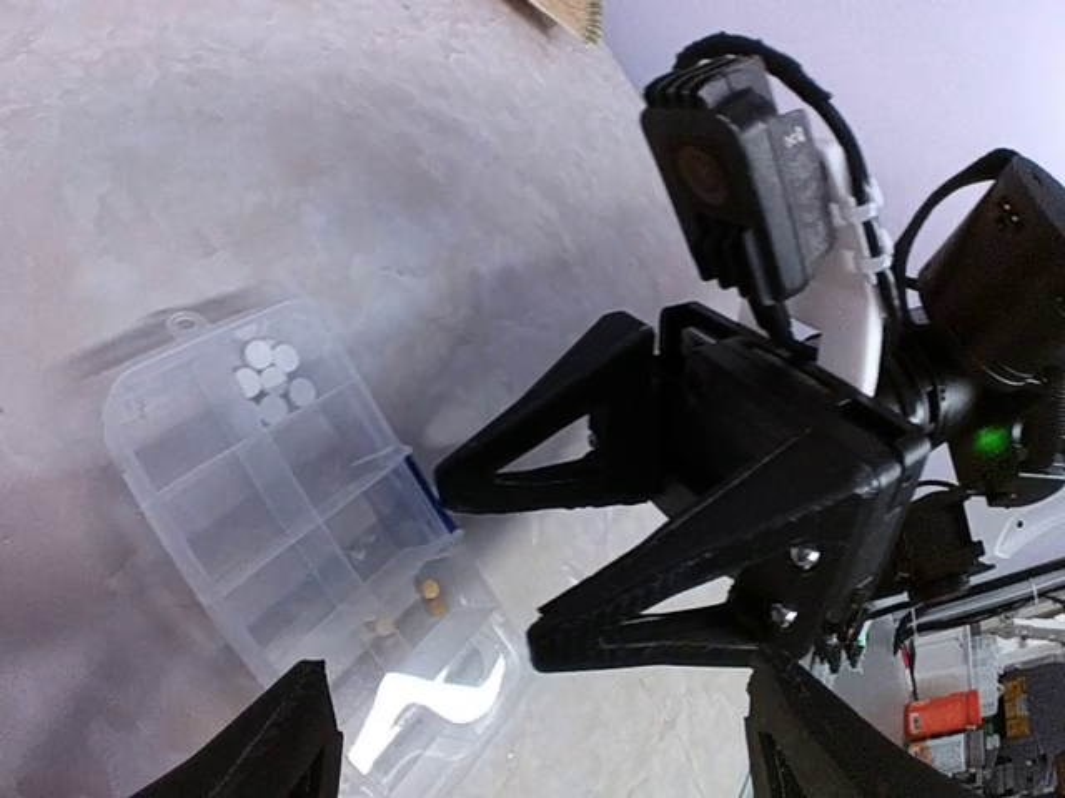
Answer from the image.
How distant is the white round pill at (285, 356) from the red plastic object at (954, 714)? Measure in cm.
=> 85.1
